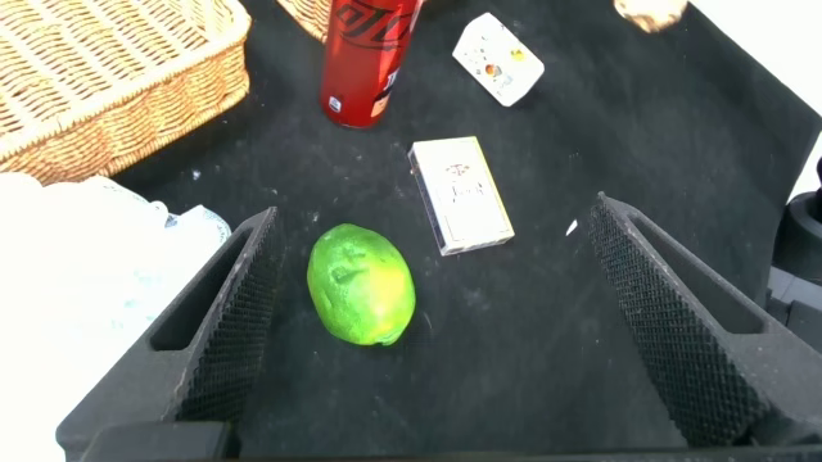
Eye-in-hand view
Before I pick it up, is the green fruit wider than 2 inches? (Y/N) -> Y
